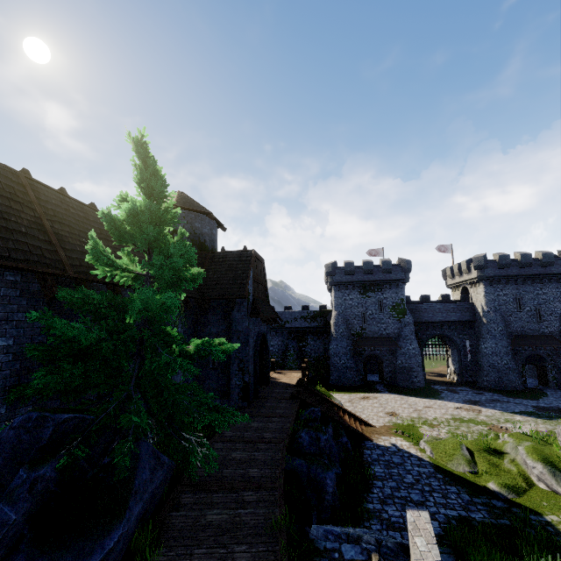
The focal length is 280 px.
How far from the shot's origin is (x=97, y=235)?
10.0m

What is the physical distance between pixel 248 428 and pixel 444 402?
1003 inches

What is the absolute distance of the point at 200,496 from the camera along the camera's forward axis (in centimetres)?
741

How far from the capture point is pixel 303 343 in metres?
43.3

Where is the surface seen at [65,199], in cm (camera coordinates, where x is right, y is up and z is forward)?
(-738, 278, 962)

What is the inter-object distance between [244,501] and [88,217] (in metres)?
10.5

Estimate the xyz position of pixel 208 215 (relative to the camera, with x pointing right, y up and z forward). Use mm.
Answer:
(-4911, 4434, 19047)

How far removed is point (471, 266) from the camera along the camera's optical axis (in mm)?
39688

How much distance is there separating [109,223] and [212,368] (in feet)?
36.6

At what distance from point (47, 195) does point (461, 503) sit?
17543mm

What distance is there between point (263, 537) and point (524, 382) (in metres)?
43.4

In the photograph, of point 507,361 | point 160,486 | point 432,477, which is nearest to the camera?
point 160,486

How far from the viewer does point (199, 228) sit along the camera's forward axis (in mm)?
18609

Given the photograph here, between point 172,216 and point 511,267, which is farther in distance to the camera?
point 511,267

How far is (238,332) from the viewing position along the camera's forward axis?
51.2 ft

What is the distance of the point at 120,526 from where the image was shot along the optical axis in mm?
4262

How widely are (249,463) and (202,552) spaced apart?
3543 mm

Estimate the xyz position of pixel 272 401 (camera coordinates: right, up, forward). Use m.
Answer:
(-0.47, -6.88, 16.00)

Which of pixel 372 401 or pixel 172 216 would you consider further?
pixel 372 401

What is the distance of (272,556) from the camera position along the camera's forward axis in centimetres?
549

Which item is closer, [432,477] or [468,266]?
[432,477]

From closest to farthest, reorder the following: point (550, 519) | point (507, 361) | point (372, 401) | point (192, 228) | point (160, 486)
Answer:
point (160, 486)
point (550, 519)
point (192, 228)
point (372, 401)
point (507, 361)

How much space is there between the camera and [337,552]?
18.5 feet
